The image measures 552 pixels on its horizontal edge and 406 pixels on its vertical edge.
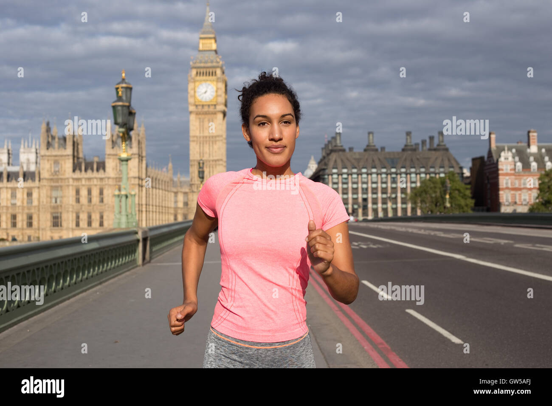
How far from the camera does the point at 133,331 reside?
22.2 feet

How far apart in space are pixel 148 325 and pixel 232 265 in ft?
17.7

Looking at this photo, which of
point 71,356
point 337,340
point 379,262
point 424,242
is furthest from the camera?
point 424,242

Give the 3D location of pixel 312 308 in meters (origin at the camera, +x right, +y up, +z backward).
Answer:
(0.65, -1.87, -9.24)

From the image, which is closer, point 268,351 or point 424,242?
point 268,351

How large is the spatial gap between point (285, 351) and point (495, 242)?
2038 cm

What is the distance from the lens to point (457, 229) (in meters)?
32.1

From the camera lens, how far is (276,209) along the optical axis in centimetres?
219

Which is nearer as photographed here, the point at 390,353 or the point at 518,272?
the point at 390,353

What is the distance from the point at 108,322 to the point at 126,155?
800 centimetres

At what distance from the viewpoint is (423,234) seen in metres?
29.0

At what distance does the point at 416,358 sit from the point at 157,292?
570 centimetres

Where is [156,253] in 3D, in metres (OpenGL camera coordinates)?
(-4.28, -1.82, -18.66)

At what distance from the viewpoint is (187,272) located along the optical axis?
2.55 m

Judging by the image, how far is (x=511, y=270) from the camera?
40.9 ft

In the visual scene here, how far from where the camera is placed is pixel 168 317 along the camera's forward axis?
7.45ft

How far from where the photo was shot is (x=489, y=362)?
5.55 m

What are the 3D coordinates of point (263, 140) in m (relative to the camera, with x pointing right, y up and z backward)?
(-0.05, 0.27, -2.28)

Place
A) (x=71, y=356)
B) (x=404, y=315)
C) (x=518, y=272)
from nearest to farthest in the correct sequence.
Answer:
(x=71, y=356) → (x=404, y=315) → (x=518, y=272)

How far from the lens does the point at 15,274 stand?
263 inches

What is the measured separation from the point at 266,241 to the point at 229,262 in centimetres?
20

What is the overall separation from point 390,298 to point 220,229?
8292mm
